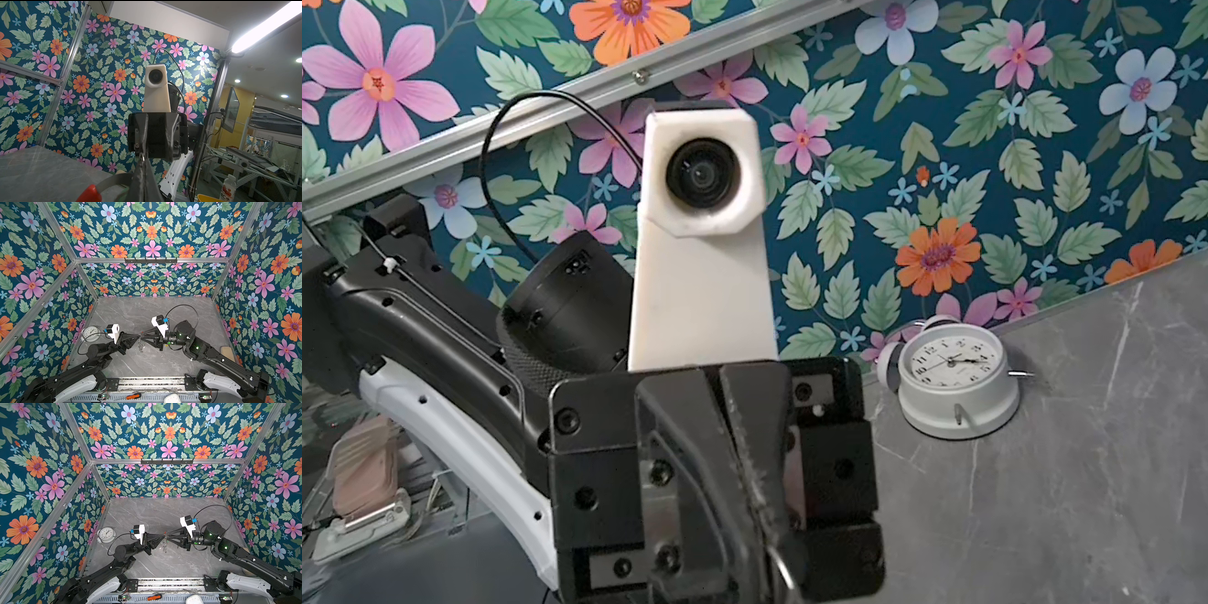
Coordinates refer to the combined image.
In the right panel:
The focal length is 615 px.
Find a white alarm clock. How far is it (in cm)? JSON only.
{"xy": [957, 374], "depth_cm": 60.5}
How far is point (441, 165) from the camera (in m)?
0.613
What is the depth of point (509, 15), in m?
0.594
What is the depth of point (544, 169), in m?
0.658
